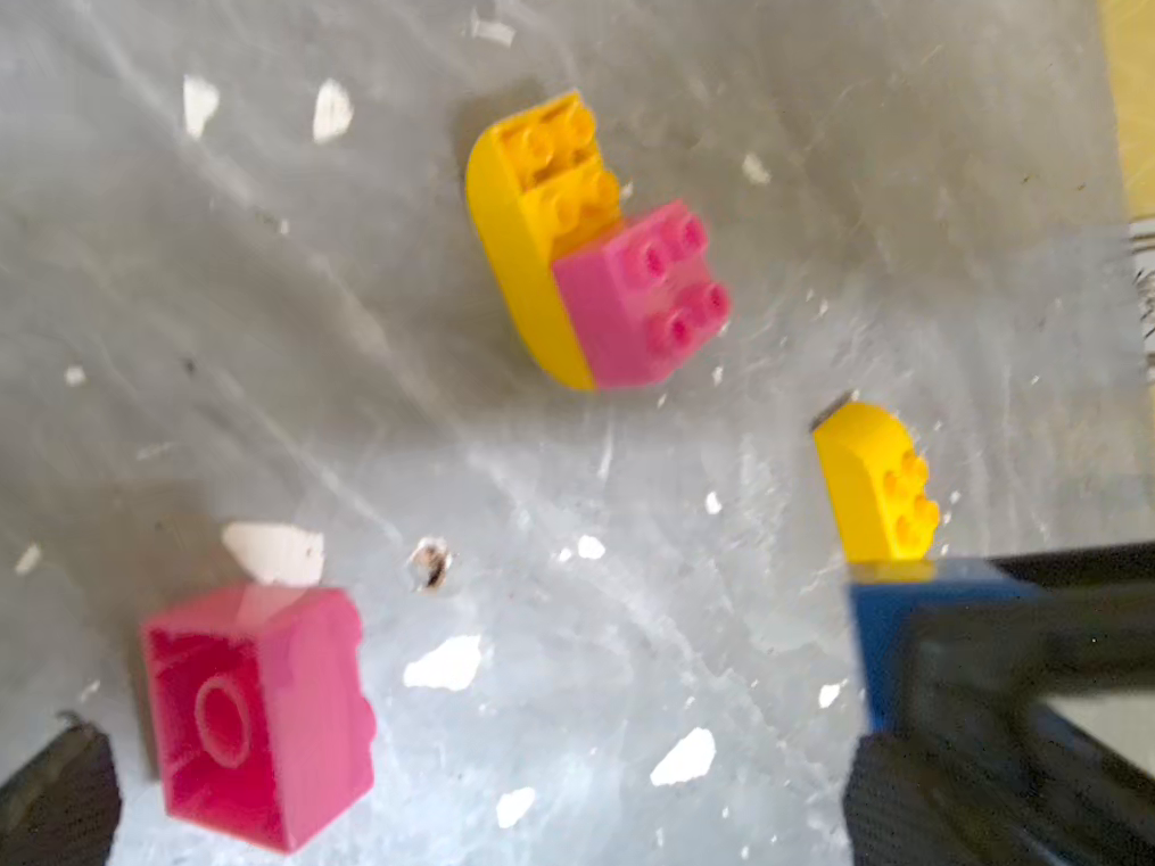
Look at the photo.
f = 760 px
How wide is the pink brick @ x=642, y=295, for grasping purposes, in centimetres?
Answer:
around 4 centimetres
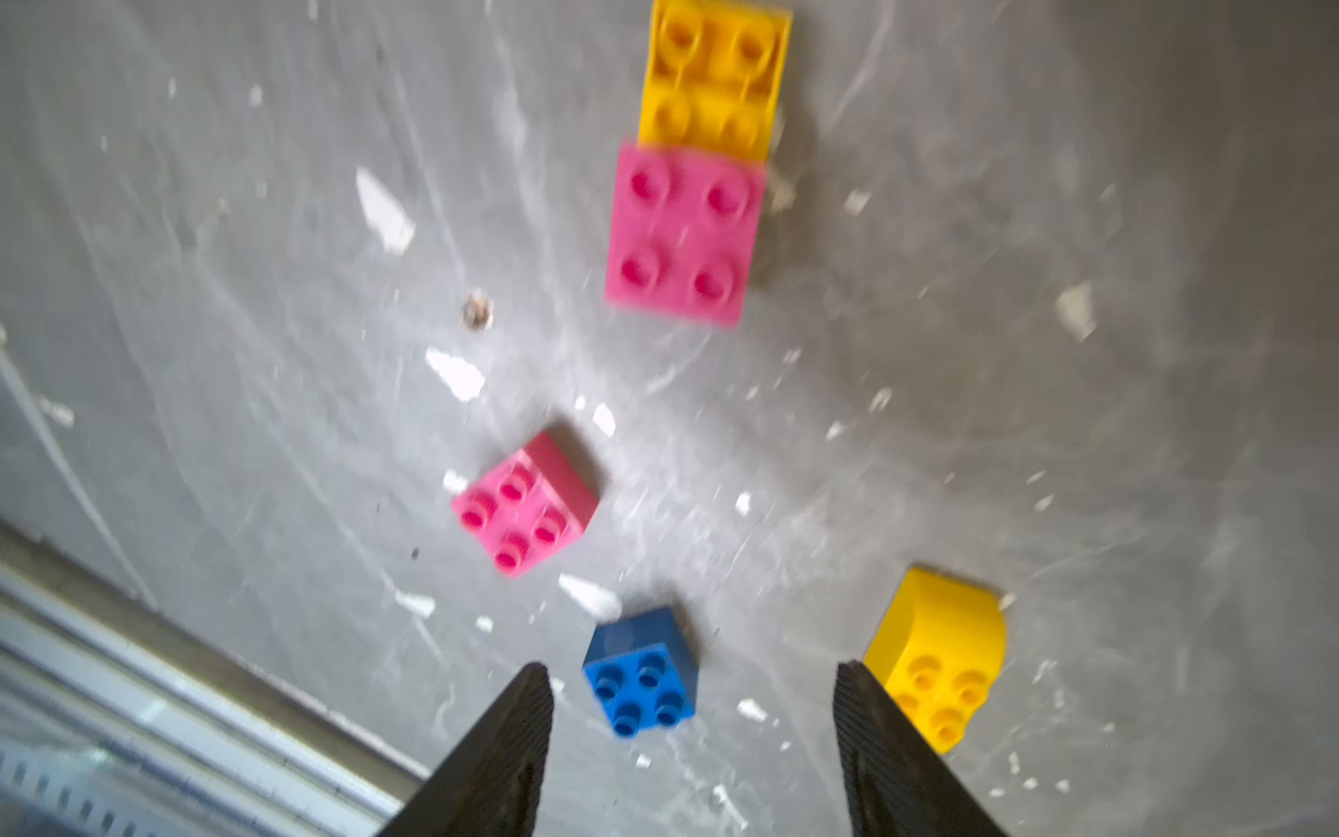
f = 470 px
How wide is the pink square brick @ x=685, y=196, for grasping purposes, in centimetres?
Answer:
around 3 centimetres
